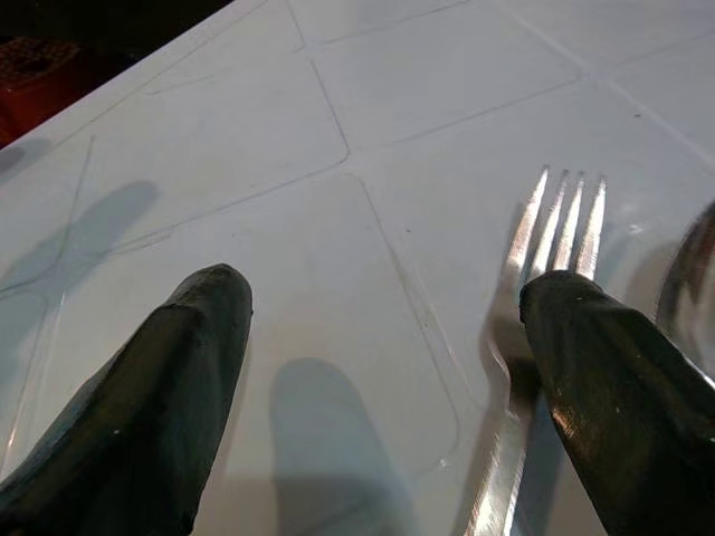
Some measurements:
Query: camera to the spot at pixel 585,87 longer than camera to the spot at pixel 306,377? Write 1 for yes and 0 for no.
Result: 1
Query: What's the camera depth reading for the spot at pixel 479,384? (in centimetres)
Result: approx. 10.9 cm
Query: depth from camera for the spot at pixel 438,252
(in centimetres)
Result: approx. 13.9 cm
Query: Is the spot at pixel 103,173 less than 40 cm out from the lens? Write 1 for yes and 0 for no.
Result: 1
Query: Tell me how far into the scene the spot at pixel 702,266 sits, measured from the camera. (in centimetres)
Result: approx. 11.3 cm
